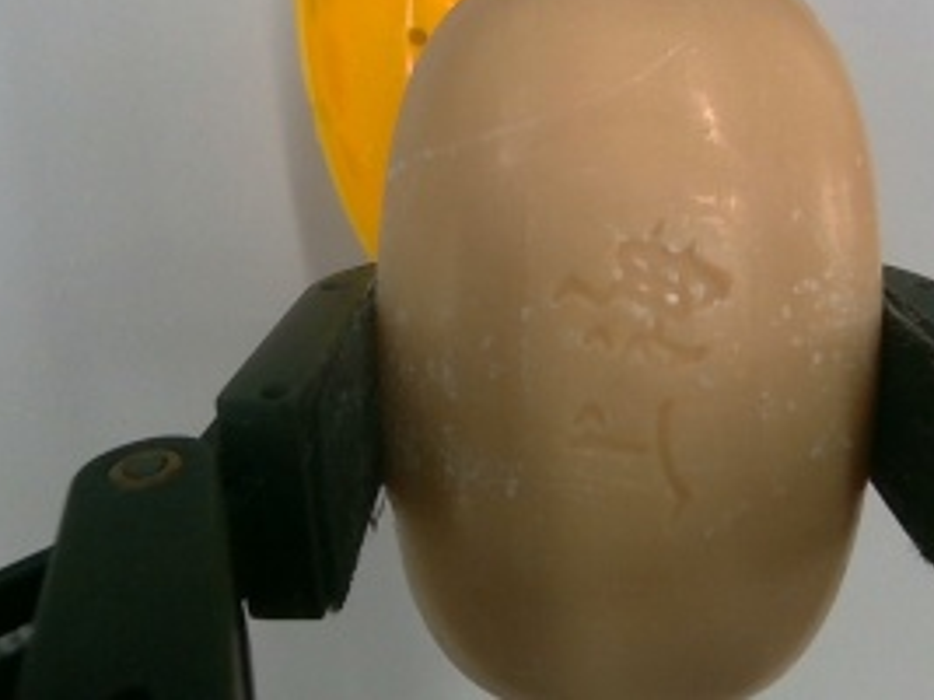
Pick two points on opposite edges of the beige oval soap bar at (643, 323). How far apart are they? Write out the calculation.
True span ≈ 5.6 cm
Edge pixels: (379, 323), (876, 323)
Span in pixels = 876 - 379 = 497 px
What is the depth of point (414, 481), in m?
0.09
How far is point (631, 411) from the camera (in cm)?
7.6
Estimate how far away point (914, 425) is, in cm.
8.3
